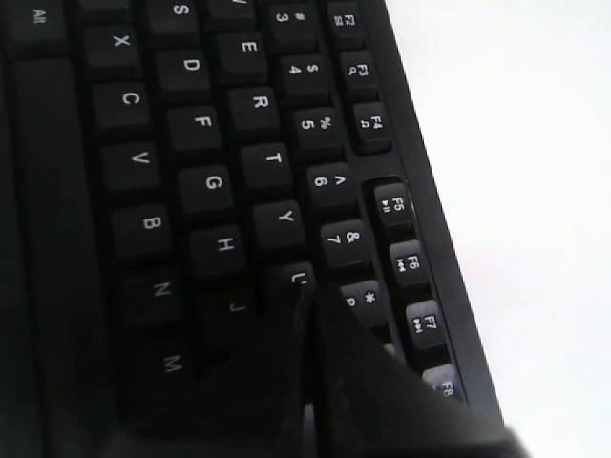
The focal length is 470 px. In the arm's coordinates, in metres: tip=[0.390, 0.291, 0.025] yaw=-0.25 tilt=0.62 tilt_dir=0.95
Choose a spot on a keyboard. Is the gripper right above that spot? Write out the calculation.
Keyboard: pixel (192, 172)
Going straight down, the gripper lands at: (296, 338)
Offset right in the picture ~ -0.032 m
Offset up in the picture ~ 0.047 m
Picture right, in the arm's axes = (cos(yaw), sin(yaw)) = (cos(-0.25), sin(-0.25)) = (0.969, -0.247)
Picture up, in the arm's axes = (-sin(yaw), cos(yaw)) = (0.247, 0.969)
Move = offset right * picture right + offset up * picture up = -0.032 * (0.969, -0.247) + 0.047 * (0.247, 0.969) = (-0.019, 0.053) m
New position = tip + move = (0.390, 0.291) + (-0.019, 0.053) = (0.371, 0.344) m
Distance to move = sqrt((-0.019)**2 + 0.053**2) = 0.056 m
Lined up (within 0.02 m)? 0.056 >= 0.02, so no
